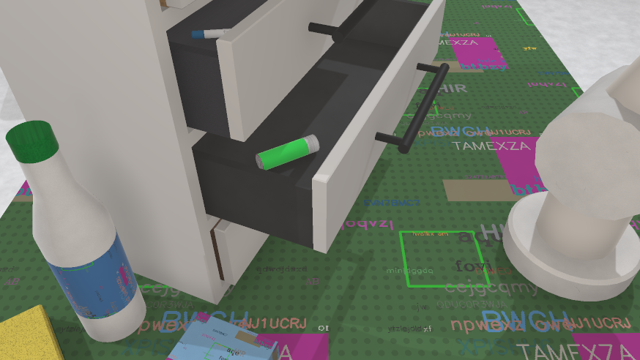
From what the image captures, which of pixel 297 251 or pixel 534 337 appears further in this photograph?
pixel 297 251

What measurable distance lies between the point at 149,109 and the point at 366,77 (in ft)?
1.116

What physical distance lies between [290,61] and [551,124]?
0.238 m

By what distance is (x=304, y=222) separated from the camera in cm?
42.0

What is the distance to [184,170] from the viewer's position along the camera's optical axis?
40.5 cm

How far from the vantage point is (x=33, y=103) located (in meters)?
0.433

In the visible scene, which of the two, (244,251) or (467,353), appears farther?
(244,251)

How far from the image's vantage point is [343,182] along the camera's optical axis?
0.422m

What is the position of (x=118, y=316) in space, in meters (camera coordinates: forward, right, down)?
(0.478, -0.190, 0.129)

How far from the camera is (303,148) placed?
20.29 inches

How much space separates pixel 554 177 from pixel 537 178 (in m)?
0.213

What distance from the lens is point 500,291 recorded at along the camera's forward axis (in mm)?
537

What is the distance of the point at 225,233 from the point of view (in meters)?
0.476

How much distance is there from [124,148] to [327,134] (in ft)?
0.723

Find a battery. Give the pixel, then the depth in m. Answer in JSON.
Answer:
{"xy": [287, 152], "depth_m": 0.508}

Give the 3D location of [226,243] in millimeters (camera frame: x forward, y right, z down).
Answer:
(483, -89, 60)

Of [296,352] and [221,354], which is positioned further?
[296,352]

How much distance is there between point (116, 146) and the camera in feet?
1.387

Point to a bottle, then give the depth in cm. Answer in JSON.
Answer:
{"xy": [77, 238], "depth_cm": 40.5}
